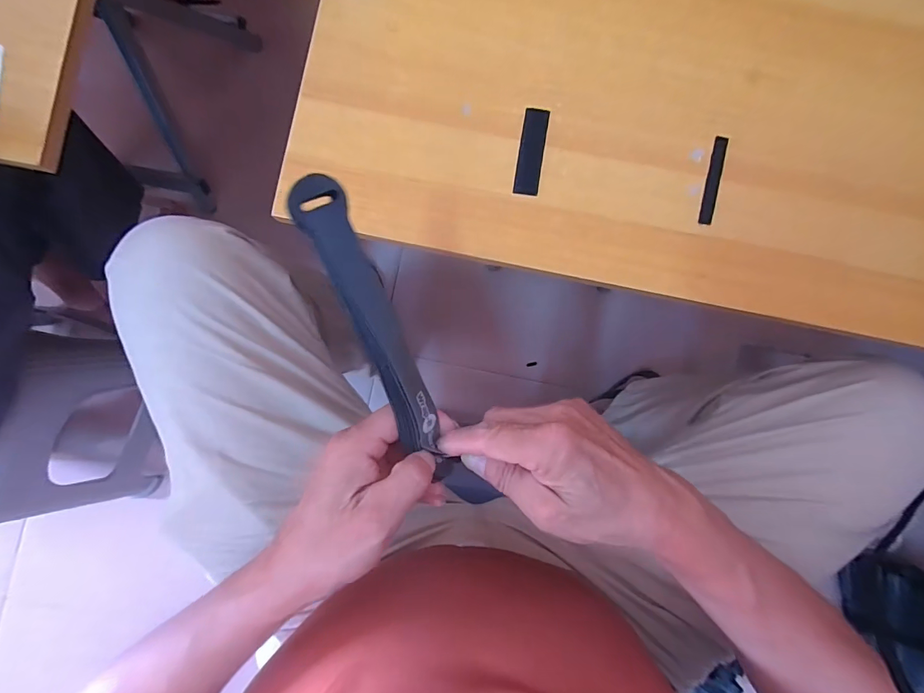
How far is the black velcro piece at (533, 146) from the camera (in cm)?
32.3
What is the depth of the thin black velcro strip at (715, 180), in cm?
32.1
